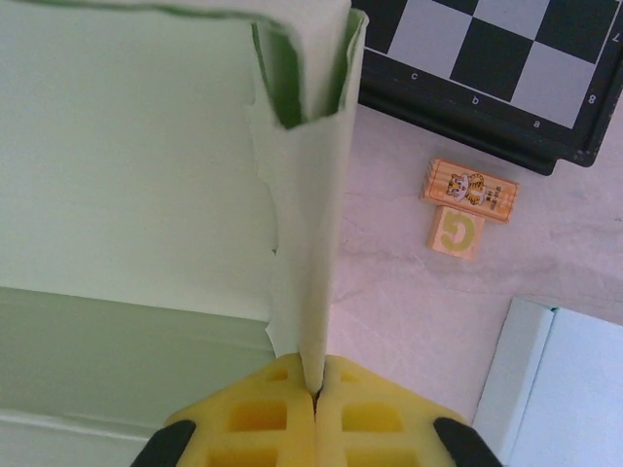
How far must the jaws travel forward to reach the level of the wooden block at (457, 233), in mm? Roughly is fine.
162 millimeters
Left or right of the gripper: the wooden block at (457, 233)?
right
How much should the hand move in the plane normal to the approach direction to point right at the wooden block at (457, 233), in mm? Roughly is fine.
right by 98 millimeters, then down by 39 millimeters
